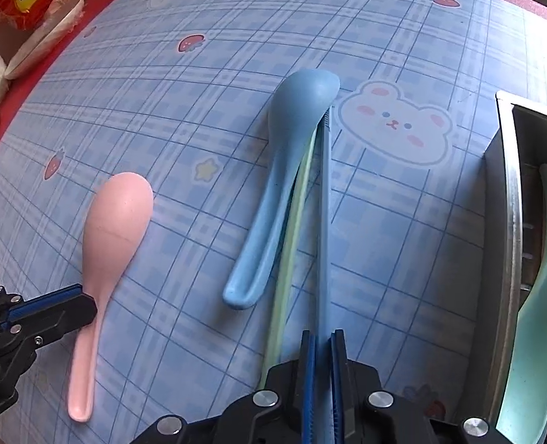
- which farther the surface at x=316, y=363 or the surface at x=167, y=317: The surface at x=167, y=317.
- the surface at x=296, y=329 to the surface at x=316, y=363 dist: 1.7 cm.
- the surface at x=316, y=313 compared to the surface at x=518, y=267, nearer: The surface at x=518, y=267.
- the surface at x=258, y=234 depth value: 14.3 cm.
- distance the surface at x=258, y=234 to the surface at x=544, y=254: 13.0 cm.
